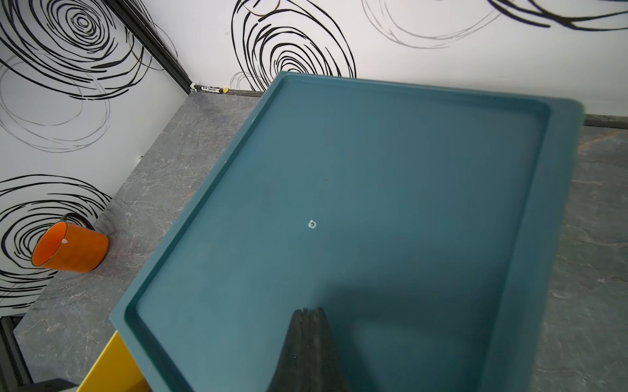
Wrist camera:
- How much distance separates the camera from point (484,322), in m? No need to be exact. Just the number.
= 0.08
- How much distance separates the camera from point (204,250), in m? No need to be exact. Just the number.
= 0.13
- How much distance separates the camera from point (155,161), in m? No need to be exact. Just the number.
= 0.60
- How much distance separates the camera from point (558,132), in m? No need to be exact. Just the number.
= 0.10
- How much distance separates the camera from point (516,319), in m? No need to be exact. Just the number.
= 0.07
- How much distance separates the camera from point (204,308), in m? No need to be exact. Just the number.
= 0.12
